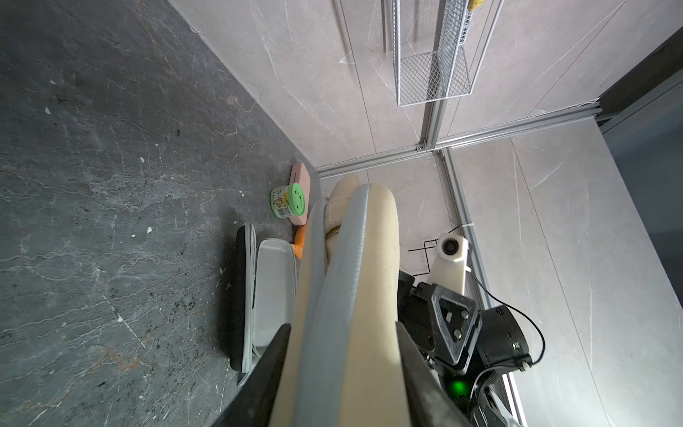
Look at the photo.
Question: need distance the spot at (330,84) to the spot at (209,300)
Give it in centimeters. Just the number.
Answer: 45.8

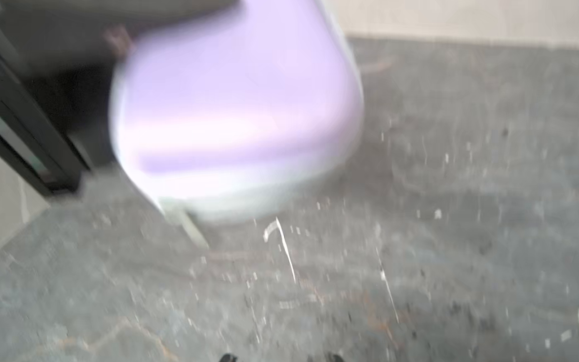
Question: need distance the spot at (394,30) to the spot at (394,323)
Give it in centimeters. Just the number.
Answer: 44.0

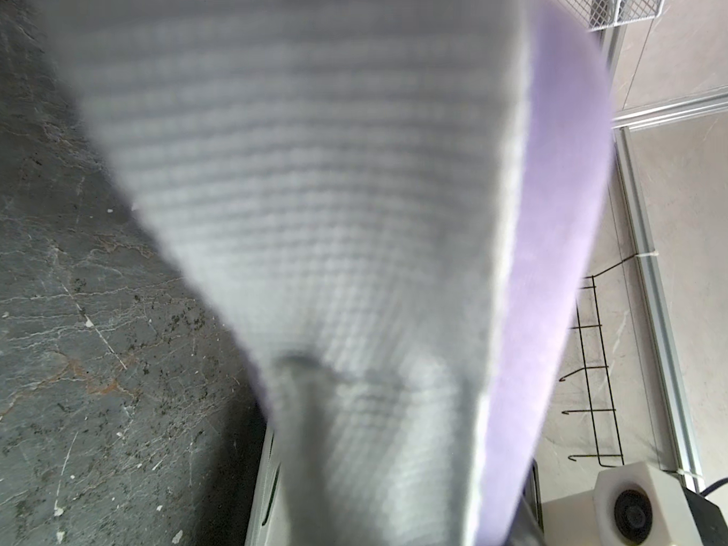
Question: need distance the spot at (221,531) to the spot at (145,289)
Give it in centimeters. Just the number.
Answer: 18.9

